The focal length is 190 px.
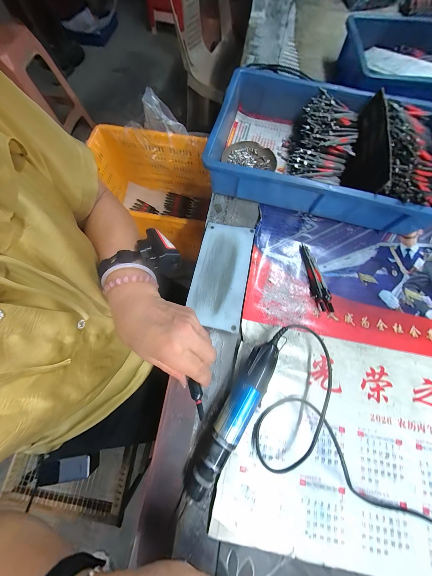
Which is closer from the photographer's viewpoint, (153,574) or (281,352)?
(153,574)

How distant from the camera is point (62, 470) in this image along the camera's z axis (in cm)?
49.3

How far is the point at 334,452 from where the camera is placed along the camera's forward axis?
10.71 inches

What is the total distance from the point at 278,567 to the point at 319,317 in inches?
12.73

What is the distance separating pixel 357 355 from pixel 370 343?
0.105ft

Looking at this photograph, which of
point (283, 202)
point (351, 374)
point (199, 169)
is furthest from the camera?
point (199, 169)

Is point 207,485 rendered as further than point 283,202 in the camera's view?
No

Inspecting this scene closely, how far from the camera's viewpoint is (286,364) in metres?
0.308

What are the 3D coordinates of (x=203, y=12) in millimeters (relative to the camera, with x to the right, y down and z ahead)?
(-73, -1575, 1096)

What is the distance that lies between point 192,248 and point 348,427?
2.131ft

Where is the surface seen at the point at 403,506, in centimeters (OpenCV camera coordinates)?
(25.0, 29.2, 25.7)

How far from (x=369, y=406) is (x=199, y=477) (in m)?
0.264

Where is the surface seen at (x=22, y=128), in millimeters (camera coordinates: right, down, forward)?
(-173, -143, 173)

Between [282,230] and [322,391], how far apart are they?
11.37 inches

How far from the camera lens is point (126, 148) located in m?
0.749

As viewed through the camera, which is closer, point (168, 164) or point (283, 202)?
point (283, 202)

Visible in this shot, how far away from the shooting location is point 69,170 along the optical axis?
8.61 inches

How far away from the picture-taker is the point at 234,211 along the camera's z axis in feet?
1.294

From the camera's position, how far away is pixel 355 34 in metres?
0.523

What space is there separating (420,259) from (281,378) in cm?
36.0

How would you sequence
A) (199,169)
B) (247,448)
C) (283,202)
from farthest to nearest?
(199,169) > (283,202) > (247,448)

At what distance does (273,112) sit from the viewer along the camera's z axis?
51.3 cm

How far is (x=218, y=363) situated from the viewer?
0.994 ft
